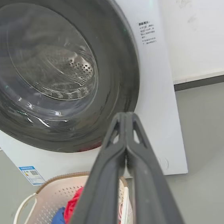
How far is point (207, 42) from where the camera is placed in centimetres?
94.9

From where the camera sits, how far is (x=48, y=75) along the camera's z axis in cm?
55.1

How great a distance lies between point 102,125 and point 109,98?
0.081 meters

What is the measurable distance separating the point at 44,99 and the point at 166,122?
0.368 m

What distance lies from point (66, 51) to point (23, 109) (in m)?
0.221

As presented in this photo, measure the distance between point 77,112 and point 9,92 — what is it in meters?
0.207

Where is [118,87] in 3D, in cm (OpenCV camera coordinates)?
(1.3, -5.4, 43.2)

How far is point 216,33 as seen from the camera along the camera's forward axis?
0.919 meters

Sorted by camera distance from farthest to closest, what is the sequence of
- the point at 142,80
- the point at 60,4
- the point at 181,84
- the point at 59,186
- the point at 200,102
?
the point at 181,84, the point at 200,102, the point at 59,186, the point at 142,80, the point at 60,4

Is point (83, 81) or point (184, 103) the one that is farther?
point (184, 103)

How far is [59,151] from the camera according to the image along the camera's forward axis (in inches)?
23.13

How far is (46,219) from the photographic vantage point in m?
0.622

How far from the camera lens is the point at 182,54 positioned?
100.4 centimetres

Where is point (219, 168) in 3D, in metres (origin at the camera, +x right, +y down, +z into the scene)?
(0.361, 0.192, 0.640)

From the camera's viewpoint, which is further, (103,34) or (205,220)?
(205,220)

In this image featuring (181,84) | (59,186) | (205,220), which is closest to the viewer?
(205,220)

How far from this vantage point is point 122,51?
374 mm

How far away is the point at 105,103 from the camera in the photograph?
1.540 feet

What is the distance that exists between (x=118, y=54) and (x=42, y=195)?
0.499 meters

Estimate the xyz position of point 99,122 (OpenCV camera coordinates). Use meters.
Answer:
(-0.032, 0.027, 0.499)

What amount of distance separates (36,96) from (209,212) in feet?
1.993

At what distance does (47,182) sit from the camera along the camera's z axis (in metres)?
0.628

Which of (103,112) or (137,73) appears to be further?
(103,112)
